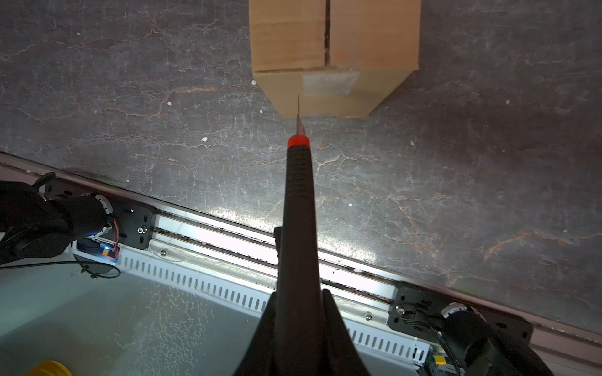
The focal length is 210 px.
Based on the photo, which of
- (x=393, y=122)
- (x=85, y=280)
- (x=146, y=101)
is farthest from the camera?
(x=85, y=280)

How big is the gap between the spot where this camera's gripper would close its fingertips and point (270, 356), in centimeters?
3.3

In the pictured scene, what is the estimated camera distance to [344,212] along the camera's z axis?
13.13 inches

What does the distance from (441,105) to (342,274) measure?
0.283 meters

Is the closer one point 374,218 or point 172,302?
point 374,218

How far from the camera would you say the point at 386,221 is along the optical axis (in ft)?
1.078

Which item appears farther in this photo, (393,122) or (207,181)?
(207,181)

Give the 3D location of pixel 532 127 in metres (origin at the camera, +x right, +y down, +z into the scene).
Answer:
(0.335, -0.073, 0.301)

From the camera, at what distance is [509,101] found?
11.85 inches

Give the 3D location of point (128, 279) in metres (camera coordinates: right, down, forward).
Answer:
(-0.298, 0.161, 0.373)

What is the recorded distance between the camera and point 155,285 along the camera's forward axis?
14.49 inches

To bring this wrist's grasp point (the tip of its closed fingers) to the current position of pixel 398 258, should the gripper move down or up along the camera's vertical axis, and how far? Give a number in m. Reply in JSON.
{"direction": "down", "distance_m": 0.061}

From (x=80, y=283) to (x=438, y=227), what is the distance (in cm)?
62.0

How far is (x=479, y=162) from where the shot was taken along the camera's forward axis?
0.310 meters

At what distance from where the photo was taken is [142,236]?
35.9 centimetres

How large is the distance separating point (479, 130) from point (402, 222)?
16.6 centimetres

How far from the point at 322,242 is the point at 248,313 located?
0.170 m

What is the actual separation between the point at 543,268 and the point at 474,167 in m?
0.174

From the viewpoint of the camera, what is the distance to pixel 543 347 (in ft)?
1.047

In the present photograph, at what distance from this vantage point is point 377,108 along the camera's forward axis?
0.318m

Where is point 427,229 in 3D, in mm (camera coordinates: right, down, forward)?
(200, 68, 324)

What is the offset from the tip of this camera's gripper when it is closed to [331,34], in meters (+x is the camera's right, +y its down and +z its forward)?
(0.027, -0.155, 0.065)

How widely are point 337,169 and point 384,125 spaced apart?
92 millimetres

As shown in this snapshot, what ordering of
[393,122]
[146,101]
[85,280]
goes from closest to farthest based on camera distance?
[393,122]
[146,101]
[85,280]

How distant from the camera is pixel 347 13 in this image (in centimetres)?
15.8

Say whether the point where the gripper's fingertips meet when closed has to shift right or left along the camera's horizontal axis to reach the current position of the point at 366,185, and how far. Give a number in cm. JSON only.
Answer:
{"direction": "right", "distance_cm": 10.8}

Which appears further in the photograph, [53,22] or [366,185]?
[53,22]
